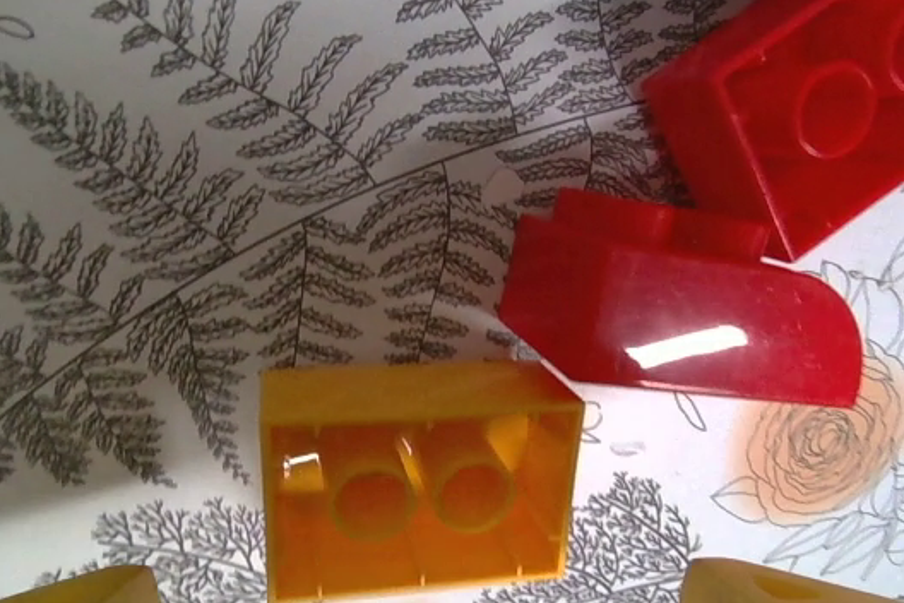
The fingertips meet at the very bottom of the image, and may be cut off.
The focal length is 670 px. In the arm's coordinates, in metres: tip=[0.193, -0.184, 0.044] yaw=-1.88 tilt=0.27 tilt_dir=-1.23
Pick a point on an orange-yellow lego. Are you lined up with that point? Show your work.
Orange-yellow lego: pixel (425, 475)
Where the gripper would land: (406, 547)
Gap right in the image: about 0.003 m
Gap up in the image: about 0.011 m
Image right, in the arm's axes = (cos(yaw), sin(yaw)) = (cos(-1.88), sin(-1.88)) = (-0.304, -0.953)
Image up, in the arm's axes = (-sin(yaw), cos(yaw)) = (0.953, -0.304)
Move = gap right * image right + gap up * image up = 0.003 * (-0.304, -0.953) + 0.011 * (0.953, -0.304) = (0.010, -0.006) m
Target = tip + move = (0.193, -0.184) + (0.010, -0.006) = (0.203, -0.190) m
Distance to move = sqrt(0.010^2 + (-0.006)^2) = 0.012 m
Lined up (within 0.02 m)? 0.012 < 0.02, so yes
